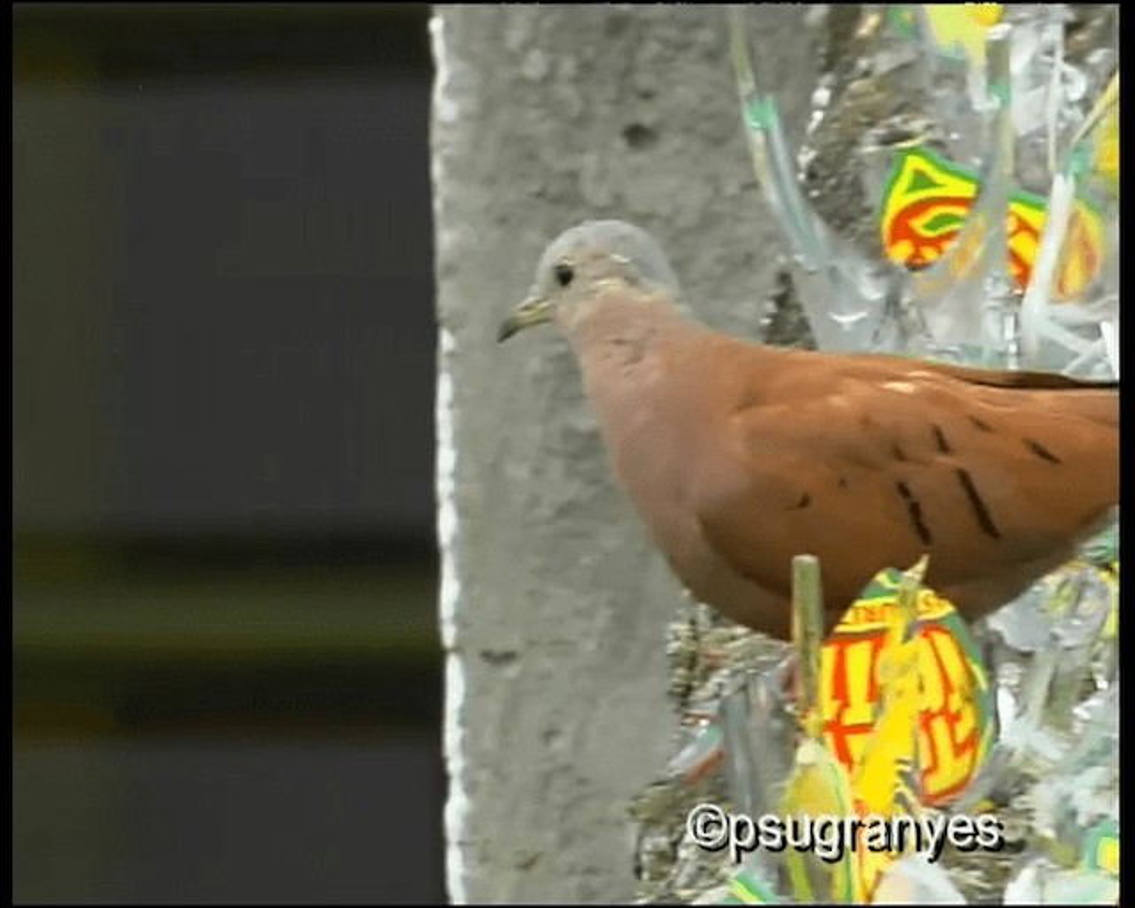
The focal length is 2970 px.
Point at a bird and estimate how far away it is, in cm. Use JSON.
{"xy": [821, 444], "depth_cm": 58.2}
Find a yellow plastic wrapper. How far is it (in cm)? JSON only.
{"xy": [937, 688], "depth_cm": 59.3}
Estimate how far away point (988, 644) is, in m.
0.592
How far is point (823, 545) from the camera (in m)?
0.584
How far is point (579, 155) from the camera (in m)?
0.612
